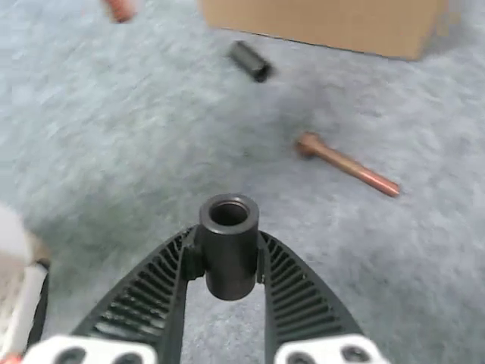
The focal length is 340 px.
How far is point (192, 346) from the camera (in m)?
0.21
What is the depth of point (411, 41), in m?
0.26
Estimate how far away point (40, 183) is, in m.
0.26
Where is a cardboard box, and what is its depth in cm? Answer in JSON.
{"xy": [388, 28], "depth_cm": 25.5}
